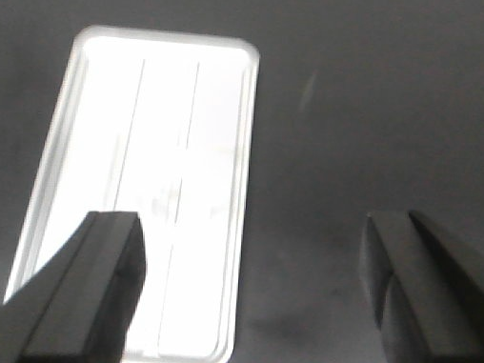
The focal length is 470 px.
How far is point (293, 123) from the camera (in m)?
0.364
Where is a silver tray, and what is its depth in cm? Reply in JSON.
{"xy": [151, 130], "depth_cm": 35.5}
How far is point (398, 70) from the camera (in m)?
0.387
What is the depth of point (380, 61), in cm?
39.0
